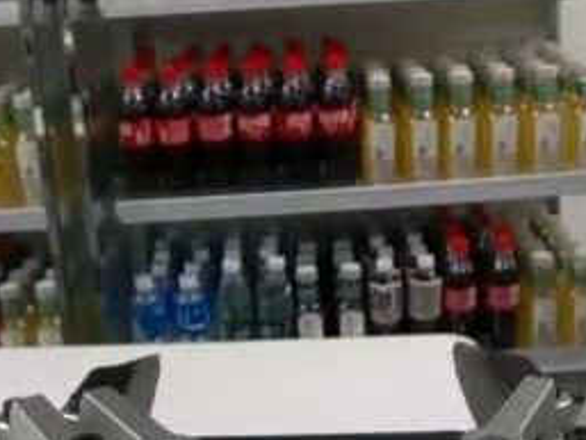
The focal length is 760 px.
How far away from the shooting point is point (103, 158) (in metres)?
1.308

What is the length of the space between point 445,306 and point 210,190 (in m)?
0.474

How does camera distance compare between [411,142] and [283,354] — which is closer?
[283,354]

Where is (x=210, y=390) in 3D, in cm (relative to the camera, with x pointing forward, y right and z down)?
(54.5, -5.9, 12.3)

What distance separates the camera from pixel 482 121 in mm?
1312

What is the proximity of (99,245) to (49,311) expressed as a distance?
20.1 cm

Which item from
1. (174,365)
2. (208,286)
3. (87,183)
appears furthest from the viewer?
(208,286)

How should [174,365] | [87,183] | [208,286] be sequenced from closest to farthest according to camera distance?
[174,365]
[87,183]
[208,286]

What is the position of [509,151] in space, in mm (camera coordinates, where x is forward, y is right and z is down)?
(1320, 379, -120)

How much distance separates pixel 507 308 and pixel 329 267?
0.343 m

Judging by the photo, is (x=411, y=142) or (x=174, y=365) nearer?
(x=174, y=365)

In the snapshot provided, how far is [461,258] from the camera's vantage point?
136.0cm

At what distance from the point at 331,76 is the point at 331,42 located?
209mm

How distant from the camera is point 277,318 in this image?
1383 millimetres

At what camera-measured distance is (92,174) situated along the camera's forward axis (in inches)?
49.56

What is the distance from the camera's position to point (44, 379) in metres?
0.570

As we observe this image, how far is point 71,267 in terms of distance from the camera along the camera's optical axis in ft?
4.235

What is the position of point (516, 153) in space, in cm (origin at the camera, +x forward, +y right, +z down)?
(132.6, 39.3, -11.6)

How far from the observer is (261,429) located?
0.498 meters

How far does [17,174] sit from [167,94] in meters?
0.308

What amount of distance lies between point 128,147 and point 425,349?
860 millimetres

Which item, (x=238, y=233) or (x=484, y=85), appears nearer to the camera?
(x=484, y=85)

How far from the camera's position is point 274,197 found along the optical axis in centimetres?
132.1
